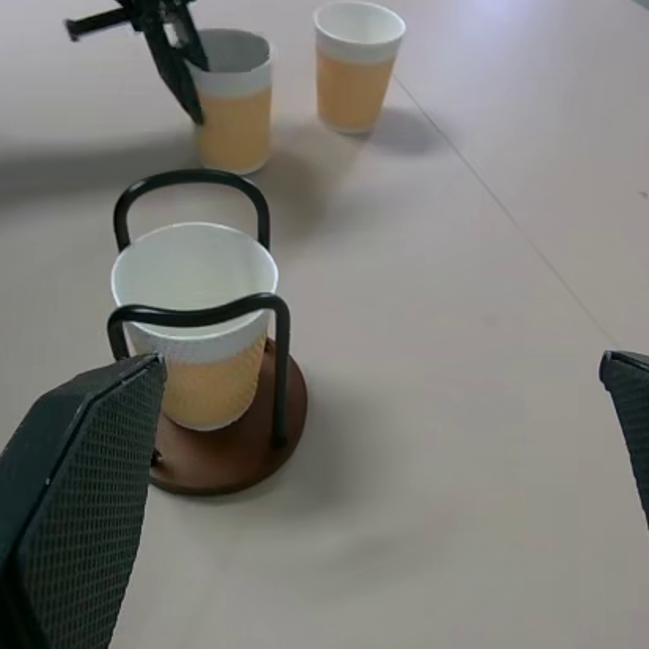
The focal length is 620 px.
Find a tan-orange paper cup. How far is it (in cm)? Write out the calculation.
Position in the image: (360, 33)
Edges: (359, 2), (359, 132)
Span in the image = 132 − 2 = 130 px
Actual span ≈ 10.0 cm
Depth = focal length × actual span ÷ span in the image = 620 × 10.0 ÷ 130 = 47.7 cm
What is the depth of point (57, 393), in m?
0.080
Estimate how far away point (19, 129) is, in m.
0.480
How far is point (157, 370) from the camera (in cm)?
10.0
